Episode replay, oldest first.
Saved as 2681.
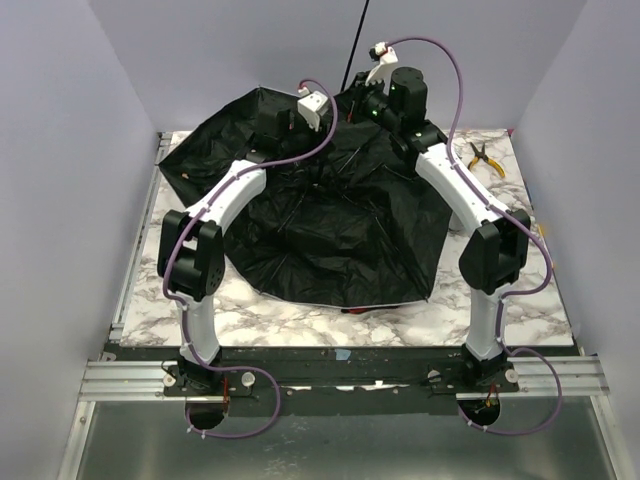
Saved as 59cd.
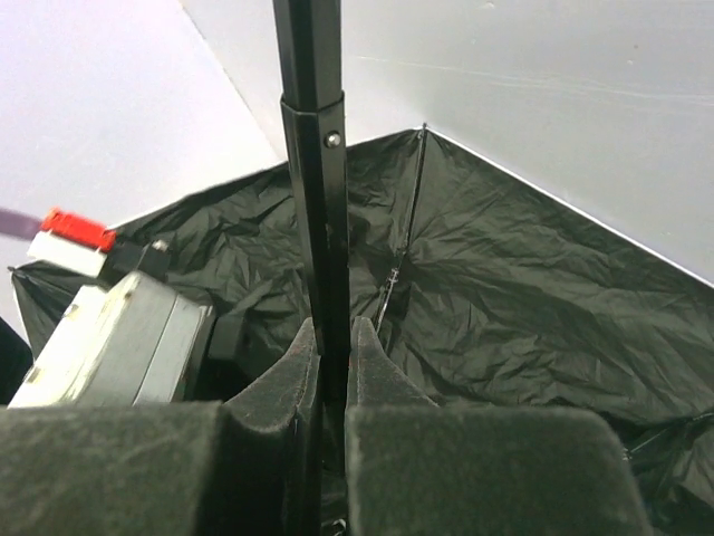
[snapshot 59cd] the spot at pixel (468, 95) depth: 0.398 meters.
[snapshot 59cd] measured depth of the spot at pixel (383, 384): 0.089 meters.
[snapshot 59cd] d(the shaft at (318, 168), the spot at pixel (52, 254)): 0.099 meters.
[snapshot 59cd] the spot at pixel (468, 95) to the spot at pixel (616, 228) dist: 0.186 meters.
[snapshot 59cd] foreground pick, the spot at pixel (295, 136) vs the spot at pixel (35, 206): The spot at pixel (295, 136).
